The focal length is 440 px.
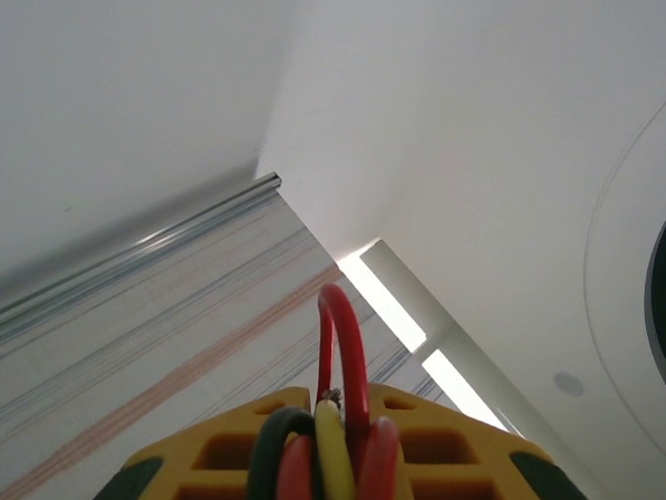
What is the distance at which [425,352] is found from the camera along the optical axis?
2.541m

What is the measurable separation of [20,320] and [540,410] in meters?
2.368

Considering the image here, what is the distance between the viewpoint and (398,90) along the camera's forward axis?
124.1 centimetres

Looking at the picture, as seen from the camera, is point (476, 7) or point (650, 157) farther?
point (650, 157)

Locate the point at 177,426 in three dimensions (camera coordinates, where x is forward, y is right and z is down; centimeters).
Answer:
(71.9, -25.8, 29.4)

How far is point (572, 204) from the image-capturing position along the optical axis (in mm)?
1561

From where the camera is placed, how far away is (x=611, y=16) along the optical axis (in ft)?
3.789

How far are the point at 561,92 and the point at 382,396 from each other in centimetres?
155.7

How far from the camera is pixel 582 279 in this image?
1696 millimetres

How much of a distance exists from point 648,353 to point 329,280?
144.7cm

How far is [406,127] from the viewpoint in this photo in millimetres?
1515

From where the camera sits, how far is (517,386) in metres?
2.338

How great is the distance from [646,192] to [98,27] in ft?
5.051

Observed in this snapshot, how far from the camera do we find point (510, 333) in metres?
2.153

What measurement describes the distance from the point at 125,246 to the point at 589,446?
2.356 metres

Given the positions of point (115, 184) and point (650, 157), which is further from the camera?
point (650, 157)

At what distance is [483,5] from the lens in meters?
1.208

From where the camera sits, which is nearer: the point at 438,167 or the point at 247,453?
the point at 247,453

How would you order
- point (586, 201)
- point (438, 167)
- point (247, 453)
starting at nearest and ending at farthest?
point (247, 453) < point (586, 201) < point (438, 167)

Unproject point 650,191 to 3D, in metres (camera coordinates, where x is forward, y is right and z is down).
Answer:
(1.360, 0.998, -0.184)

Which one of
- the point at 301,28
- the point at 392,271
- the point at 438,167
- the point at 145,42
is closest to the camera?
the point at 145,42

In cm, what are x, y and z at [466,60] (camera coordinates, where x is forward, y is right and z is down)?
(142.8, 44.3, -62.5)
